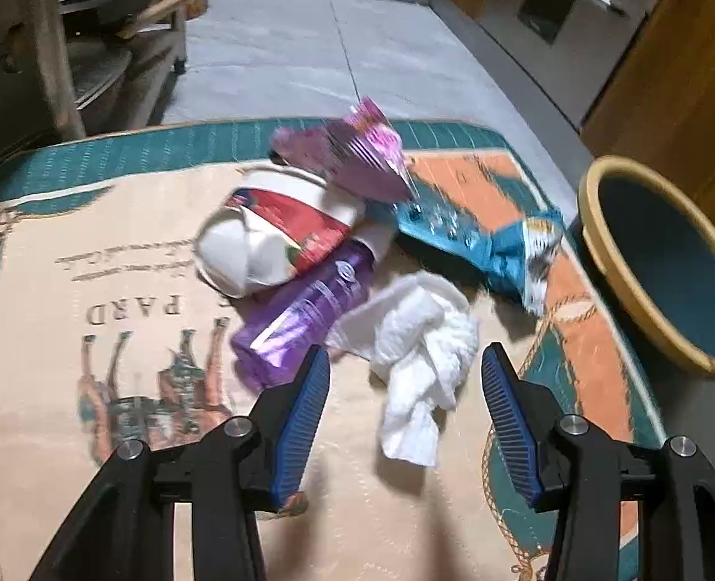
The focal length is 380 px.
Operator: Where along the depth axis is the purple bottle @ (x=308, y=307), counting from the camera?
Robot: approximately 0.182 m
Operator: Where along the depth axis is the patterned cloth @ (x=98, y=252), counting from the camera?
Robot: approximately 0.204 m
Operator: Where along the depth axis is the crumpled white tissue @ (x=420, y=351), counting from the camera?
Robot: approximately 0.178 m
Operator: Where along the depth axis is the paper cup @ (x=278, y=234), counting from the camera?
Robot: approximately 0.191 m
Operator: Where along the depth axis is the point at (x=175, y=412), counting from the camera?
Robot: approximately 0.169 m
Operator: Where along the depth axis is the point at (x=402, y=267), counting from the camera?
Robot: approximately 0.238 m
